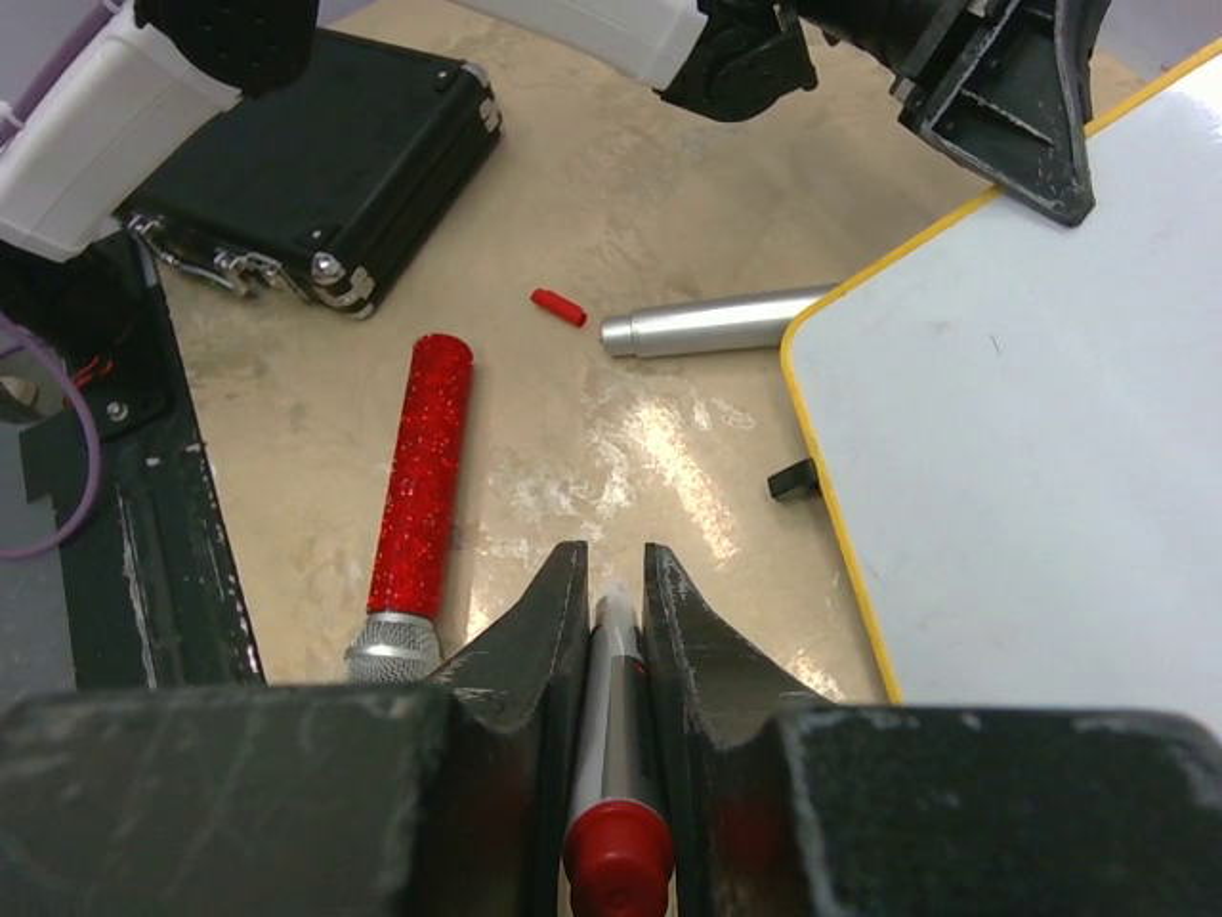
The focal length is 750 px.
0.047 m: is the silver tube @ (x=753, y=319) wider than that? no
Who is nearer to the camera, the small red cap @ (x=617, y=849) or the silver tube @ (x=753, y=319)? the small red cap
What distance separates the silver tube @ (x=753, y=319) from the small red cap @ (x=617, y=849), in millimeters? 410 mm
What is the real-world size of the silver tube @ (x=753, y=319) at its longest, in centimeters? 12.0 cm
